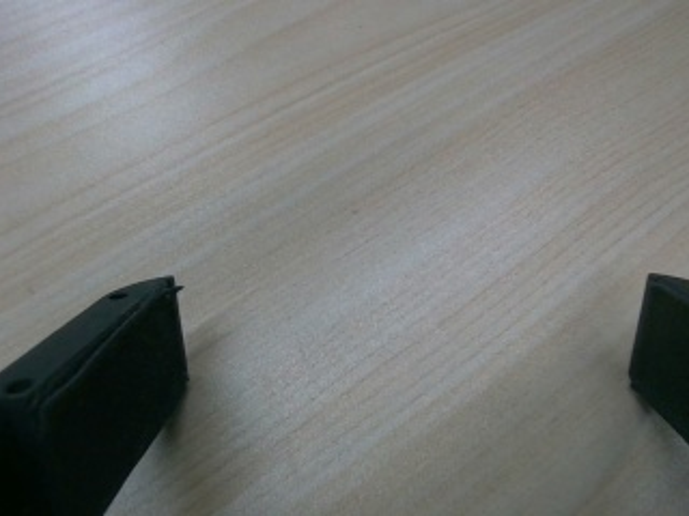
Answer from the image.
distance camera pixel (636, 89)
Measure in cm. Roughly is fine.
13

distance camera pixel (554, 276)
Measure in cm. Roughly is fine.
11

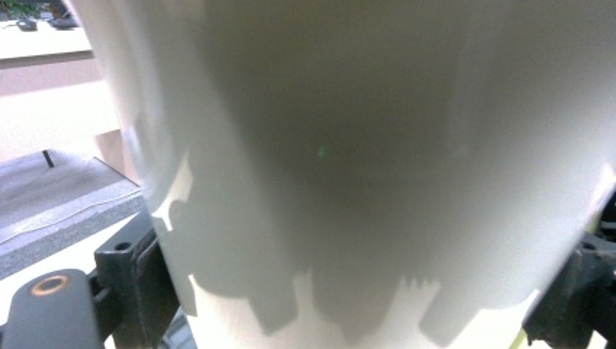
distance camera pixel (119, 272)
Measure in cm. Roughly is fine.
6

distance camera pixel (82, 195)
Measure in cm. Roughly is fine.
162

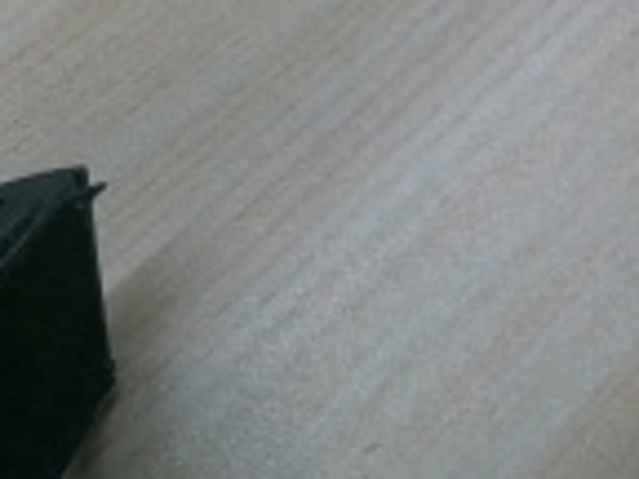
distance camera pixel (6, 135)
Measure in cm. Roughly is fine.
12

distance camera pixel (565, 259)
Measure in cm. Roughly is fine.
11

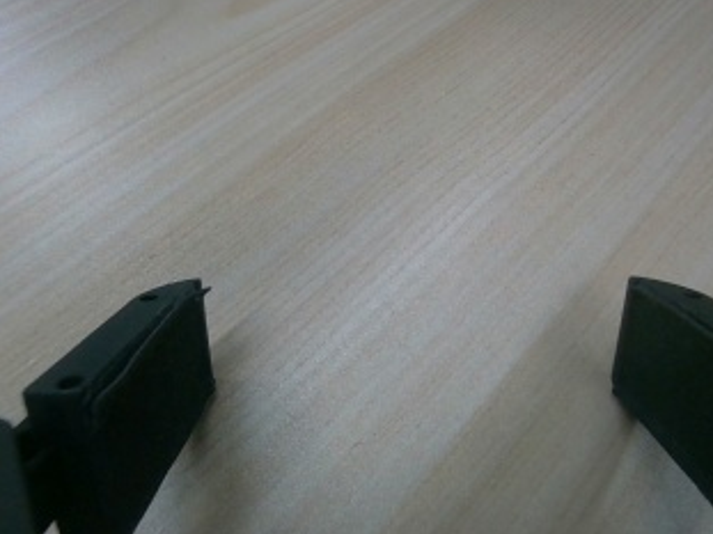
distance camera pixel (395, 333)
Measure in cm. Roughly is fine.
11

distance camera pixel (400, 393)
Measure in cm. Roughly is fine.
10

